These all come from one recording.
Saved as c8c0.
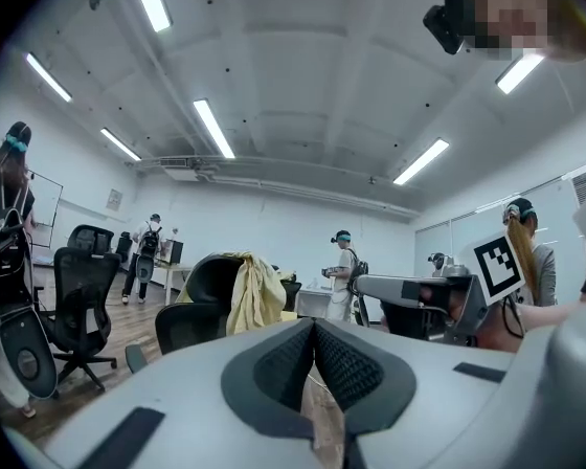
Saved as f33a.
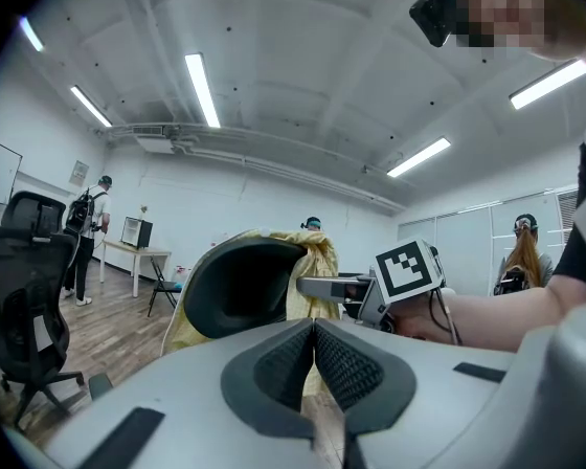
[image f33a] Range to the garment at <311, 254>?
about 0.25 meters
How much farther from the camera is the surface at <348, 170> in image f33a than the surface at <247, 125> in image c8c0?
0.59 meters
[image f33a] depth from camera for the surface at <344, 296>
about 0.21 meters
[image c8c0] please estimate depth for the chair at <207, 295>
about 0.45 meters
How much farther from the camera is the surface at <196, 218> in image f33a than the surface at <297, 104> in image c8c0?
0.79 meters
